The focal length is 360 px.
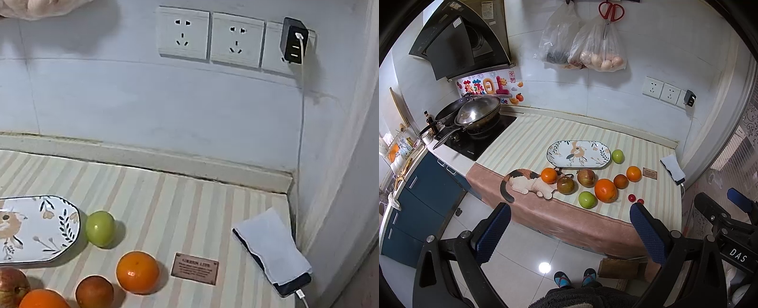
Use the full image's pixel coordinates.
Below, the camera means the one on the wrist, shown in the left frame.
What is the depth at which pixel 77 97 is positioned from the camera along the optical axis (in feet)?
2.32

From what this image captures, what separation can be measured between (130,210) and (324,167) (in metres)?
0.37

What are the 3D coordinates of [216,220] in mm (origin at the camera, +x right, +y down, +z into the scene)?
(51, 120, 672)

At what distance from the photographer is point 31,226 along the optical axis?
595 mm

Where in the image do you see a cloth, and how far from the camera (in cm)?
(273, 250), 60.7 cm

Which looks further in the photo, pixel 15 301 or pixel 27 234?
pixel 27 234

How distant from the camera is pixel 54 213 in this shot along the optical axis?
0.62 metres

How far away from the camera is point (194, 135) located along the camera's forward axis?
72.9 cm

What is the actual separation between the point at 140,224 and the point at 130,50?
0.31 m

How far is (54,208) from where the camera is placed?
62.5 cm

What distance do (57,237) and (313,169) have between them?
0.51m

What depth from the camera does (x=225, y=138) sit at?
0.72 meters

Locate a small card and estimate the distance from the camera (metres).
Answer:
[193,268], 0.576 metres

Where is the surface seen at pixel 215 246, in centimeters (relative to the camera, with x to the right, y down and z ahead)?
(4.8, 15.6, 61.9)

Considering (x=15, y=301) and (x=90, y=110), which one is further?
(x=90, y=110)

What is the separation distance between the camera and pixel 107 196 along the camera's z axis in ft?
2.27

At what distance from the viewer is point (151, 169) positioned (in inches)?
30.35

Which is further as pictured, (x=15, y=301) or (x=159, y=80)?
(x=159, y=80)

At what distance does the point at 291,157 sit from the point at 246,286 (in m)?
0.28

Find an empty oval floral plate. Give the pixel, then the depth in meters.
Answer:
(6, 230), 0.580 meters
